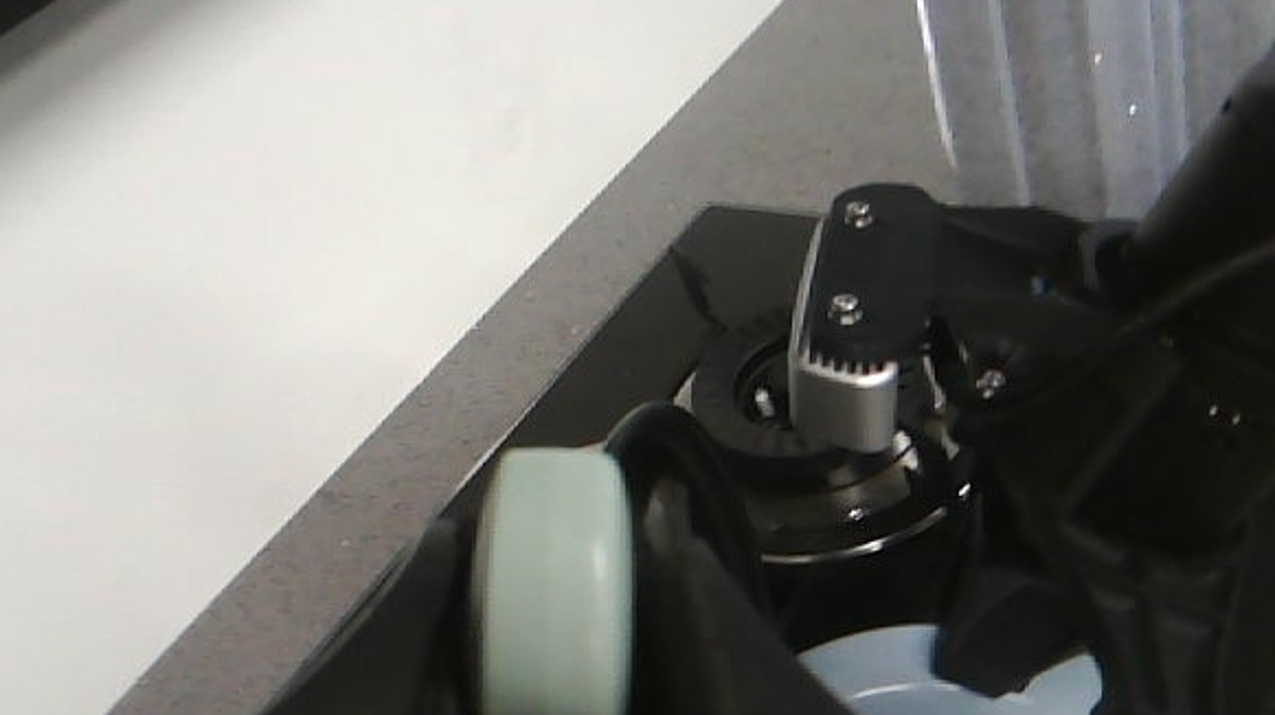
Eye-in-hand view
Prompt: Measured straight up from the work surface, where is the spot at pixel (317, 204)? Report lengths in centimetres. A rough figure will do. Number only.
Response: 15

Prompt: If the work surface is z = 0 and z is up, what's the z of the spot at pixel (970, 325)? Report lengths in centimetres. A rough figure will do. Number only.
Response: 22

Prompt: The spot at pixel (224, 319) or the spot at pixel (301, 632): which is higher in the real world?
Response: spot at pixel (224, 319)

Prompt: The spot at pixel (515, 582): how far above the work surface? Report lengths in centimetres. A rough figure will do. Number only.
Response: 31

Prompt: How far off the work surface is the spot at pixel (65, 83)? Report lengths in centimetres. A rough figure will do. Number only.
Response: 27

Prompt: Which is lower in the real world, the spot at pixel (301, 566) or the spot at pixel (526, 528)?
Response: spot at pixel (301, 566)

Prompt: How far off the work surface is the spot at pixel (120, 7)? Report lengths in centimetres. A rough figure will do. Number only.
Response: 29

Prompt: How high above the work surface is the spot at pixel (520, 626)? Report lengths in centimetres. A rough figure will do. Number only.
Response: 31

